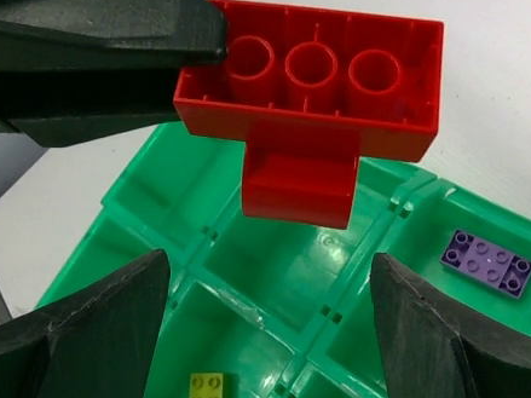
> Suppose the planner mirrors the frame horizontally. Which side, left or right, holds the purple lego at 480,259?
Left
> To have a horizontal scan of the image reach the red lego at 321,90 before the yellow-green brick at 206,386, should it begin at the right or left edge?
Right
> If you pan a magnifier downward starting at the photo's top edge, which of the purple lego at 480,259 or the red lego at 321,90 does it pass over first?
The red lego
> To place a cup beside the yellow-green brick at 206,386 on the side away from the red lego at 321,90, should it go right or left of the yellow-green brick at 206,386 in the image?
Left
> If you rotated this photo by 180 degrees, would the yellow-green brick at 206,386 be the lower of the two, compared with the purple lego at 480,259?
No
